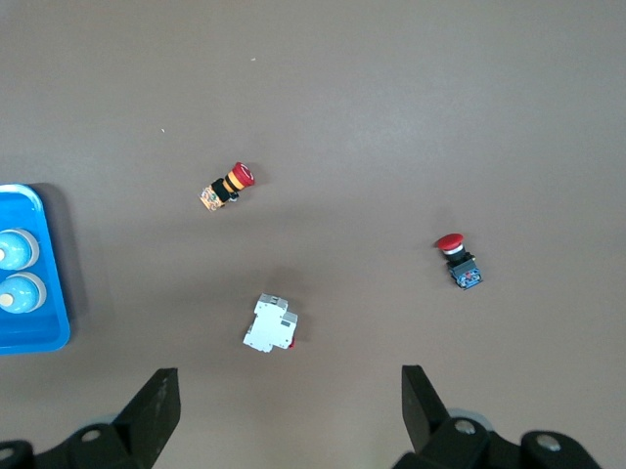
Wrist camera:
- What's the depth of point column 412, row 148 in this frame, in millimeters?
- 543 millimeters.
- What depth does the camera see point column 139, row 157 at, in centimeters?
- 56 centimeters.
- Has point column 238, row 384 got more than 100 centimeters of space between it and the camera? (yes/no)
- No.
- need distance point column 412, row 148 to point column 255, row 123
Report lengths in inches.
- 9 inches.
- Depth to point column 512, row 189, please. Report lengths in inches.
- 22 inches.
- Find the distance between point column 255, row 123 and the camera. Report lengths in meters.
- 0.55 meters.
